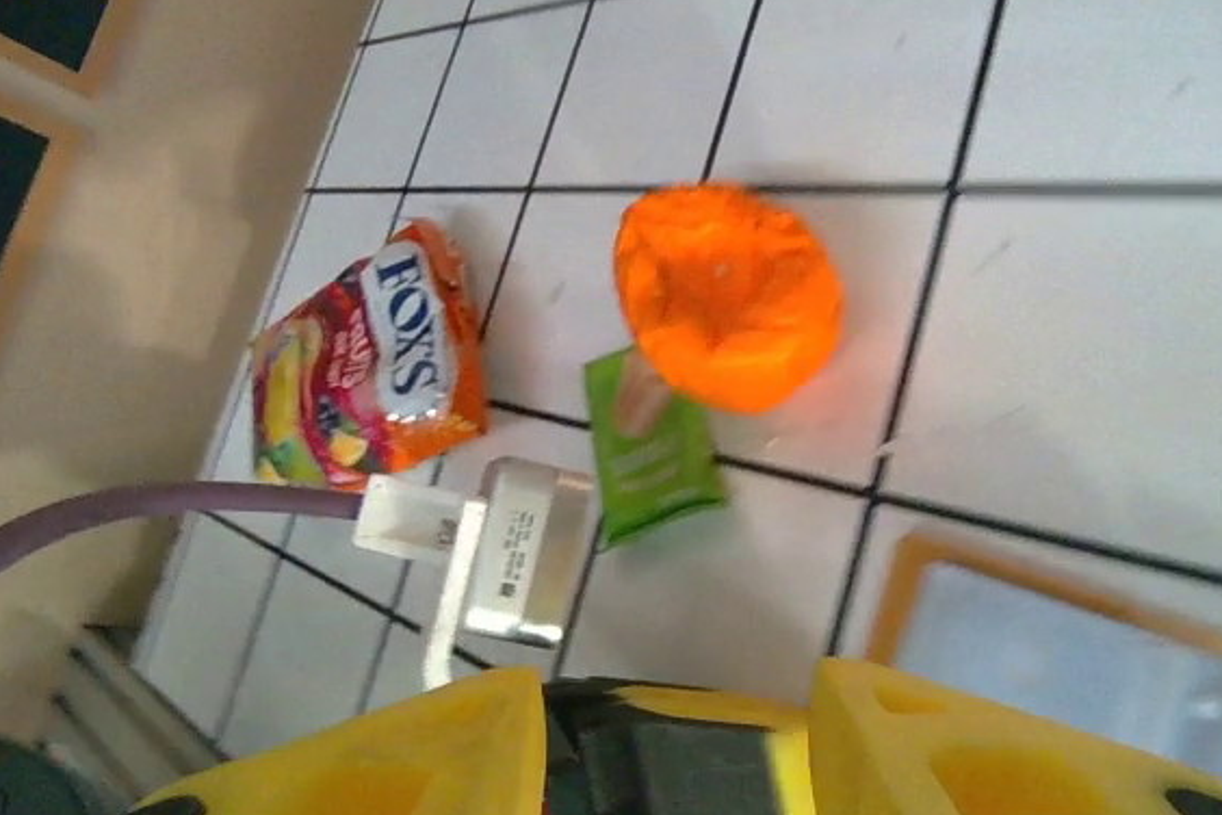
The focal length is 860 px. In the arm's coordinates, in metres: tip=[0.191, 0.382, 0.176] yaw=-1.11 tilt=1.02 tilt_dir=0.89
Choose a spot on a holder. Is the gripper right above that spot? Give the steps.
Holder: pixel (1088, 668)
Spot straight below the gripper: (1036, 739)
Error right in the picture: about 0.017 m
Error up in the picture: about 0.015 m
Picture right, in the arm's axes = (cos(yaw), sin(yaw)) = (cos(-1.11), sin(-1.11)) = (0.445, -0.896)
Picture up, in the arm's axes = (-sin(yaw), cos(yaw)) = (0.896, 0.445)
Move = error right * picture right + error up * picture up = 0.017 * (0.445, -0.896) + 0.015 * (0.896, 0.445) = (0.021, -0.009) m
Target = tip + move = (0.191, 0.382) + (0.021, -0.009) = (0.212, 0.373) m
Distance to move = sqrt(0.021^2 + (-0.009)^2) = 0.023 m
Lined up (within 0.02 m)? 0.023 >= 0.02, so no
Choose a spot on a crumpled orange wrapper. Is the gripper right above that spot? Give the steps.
Crumpled orange wrapper: pixel (731, 293)
Spot straight below the gripper: (1036, 739)
Error right in the picture: about -0.050 m
Error up in the picture: about 0.121 m
Picture right, in the arm's axes = (cos(yaw), sin(yaw)) = (cos(-1.11), sin(-1.11)) = (0.445, -0.896)
Picture up, in the arm's axes = (-sin(yaw), cos(yaw)) = (0.896, 0.445)
Move = error right * picture right + error up * picture up = -0.050 * (0.445, -0.896) + 0.121 * (0.896, 0.445) = (0.086, 0.099) m
Target = tip + move = (0.191, 0.382) + (0.086, 0.099) = (0.277, 0.481) m
Distance to move = sqrt(0.086^2 + 0.099^2) = 0.131 m
Lined up (within 0.02 m)? 0.131 >= 0.02, so no
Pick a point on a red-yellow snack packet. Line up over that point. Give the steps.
Red-yellow snack packet: pixel (369, 369)
Spot straight below the gripper: (1036, 739)
Error right in the picture: about -0.231 m
Error up in the picture: about 0.154 m
Picture right, in the arm's axes = (cos(yaw), sin(yaw)) = (cos(-1.11), sin(-1.11)) = (0.445, -0.896)
Picture up, in the arm's axes = (-sin(yaw), cos(yaw)) = (0.896, 0.445)
Move = error right * picture right + error up * picture up = -0.231 * (0.445, -0.896) + 0.154 * (0.896, 0.445) = (0.035, 0.276) m
Target = tip + move = (0.191, 0.382) + (0.035, 0.276) = (0.226, 0.658) m
Distance to move = sqrt(0.035^2 + 0.276^2) = 0.278 m
Lined up before moving (within 0.02 m)? 0.278 >= 0.02, so no
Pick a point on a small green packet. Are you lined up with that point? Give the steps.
Small green packet: pixel (655, 451)
Spot straight below the gripper: (1036, 739)
Error right in the picture: about -0.102 m
Error up in the picture: about 0.095 m
Picture right, in the arm's axes = (cos(yaw), sin(yaw)) = (cos(-1.11), sin(-1.11)) = (0.445, -0.896)
Picture up, in the arm's axes = (-sin(yaw), cos(yaw)) = (0.896, 0.445)
Move = error right * picture right + error up * picture up = -0.102 * (0.445, -0.896) + 0.095 * (0.896, 0.445) = (0.040, 0.134) m
Target = tip + move = (0.191, 0.382) + (0.040, 0.134) = (0.231, 0.516) m
Distance to move = sqrt(0.040^2 + 0.134^2) = 0.140 m
Lined up (within 0.02 m)? 0.140 >= 0.02, so no
